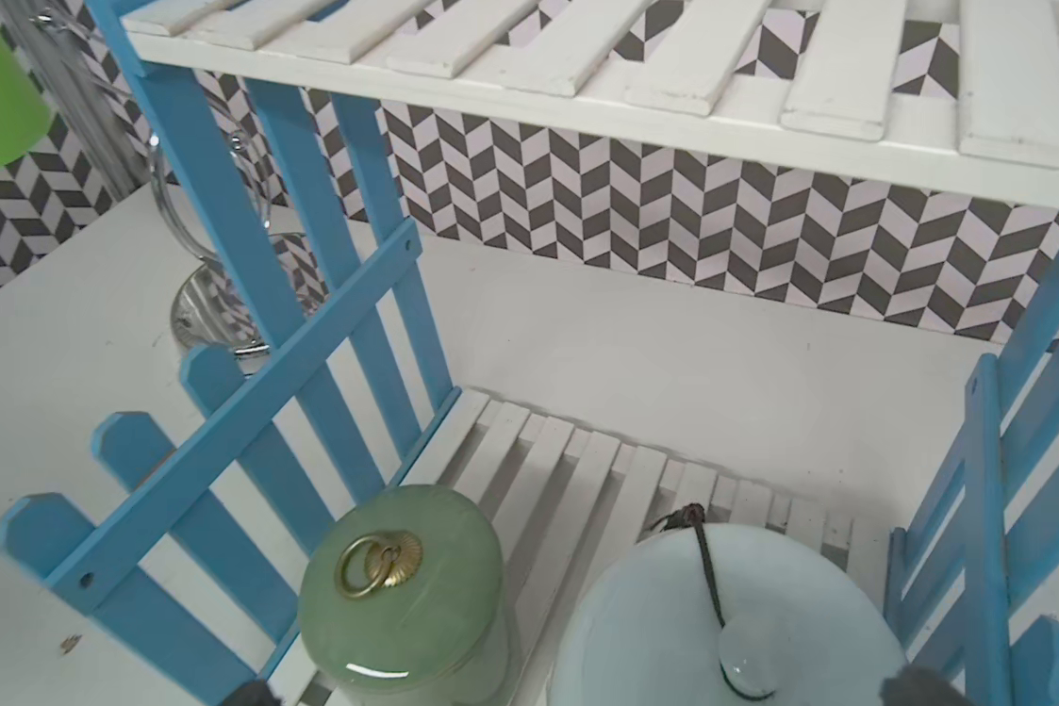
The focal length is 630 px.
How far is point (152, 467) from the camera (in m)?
0.245
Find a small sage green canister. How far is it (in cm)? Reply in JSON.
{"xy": [406, 617], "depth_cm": 24.1}
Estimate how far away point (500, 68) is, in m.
0.152
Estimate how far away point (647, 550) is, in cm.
22.4
